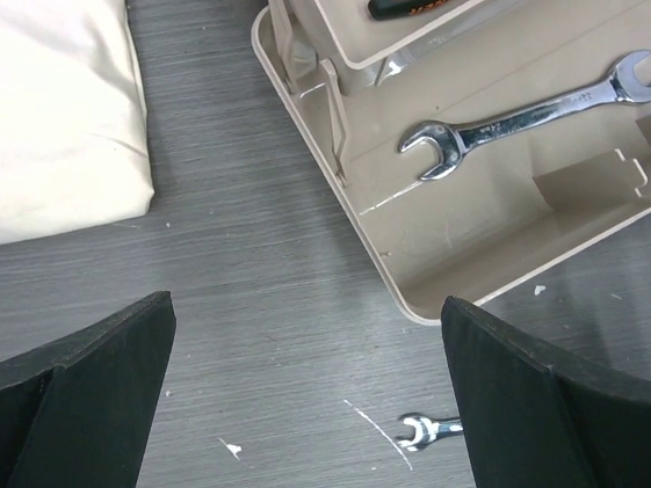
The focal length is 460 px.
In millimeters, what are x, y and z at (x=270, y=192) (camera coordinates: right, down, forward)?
(-45, -42, 372)

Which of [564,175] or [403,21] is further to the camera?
[564,175]

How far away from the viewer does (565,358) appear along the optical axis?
9.5 centimetres

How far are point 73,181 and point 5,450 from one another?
0.310 meters

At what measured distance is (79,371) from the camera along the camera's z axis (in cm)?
8.7

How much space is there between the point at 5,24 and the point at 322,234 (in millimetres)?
284

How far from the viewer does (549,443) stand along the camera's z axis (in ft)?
0.272

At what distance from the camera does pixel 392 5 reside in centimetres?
23.9

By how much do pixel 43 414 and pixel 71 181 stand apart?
0.990ft

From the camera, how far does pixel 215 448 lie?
358 mm

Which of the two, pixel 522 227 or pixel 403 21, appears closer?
pixel 403 21

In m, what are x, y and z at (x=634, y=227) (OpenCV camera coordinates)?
(0.256, -0.013, 0.381)

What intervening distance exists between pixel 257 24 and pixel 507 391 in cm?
24.4

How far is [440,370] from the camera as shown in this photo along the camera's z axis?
36.8 centimetres

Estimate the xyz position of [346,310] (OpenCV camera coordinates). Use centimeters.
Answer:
(1.7, 5.4, 36.9)

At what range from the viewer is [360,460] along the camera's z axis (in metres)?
0.362

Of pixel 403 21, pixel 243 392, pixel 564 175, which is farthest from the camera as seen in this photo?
pixel 243 392

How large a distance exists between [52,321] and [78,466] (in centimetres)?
32.3

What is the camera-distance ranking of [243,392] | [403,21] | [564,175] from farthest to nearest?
[243,392] → [564,175] → [403,21]

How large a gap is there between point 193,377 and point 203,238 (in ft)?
0.369

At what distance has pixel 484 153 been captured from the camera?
375 mm

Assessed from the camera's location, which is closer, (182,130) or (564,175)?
(564,175)

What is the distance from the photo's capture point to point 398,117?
37.5cm
